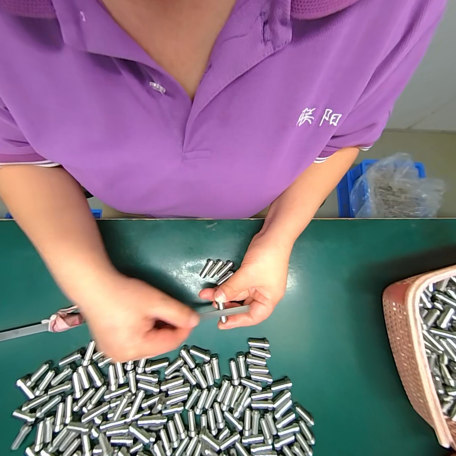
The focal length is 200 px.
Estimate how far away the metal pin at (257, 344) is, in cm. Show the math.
Edge pixels: (247, 341), (269, 344)
True size ~ 2.9 cm
Apparent size = sqrt((269 - 247)**2 + (344 - 341)**2) = 22 px
Depth = focal length * true size / apparent size = 200 * 2.9 / 22 = 26.4 cm
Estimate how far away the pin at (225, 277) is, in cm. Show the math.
Edge pixels: (216, 285), (232, 271)
True size ~ 2.8 cm
Apparent size = sqrt((232 - 216)**2 + (285 - 271)**2) = 21 px
Depth = focal length * true size / apparent size = 200 * 2.8 / 21 = 26.7 cm
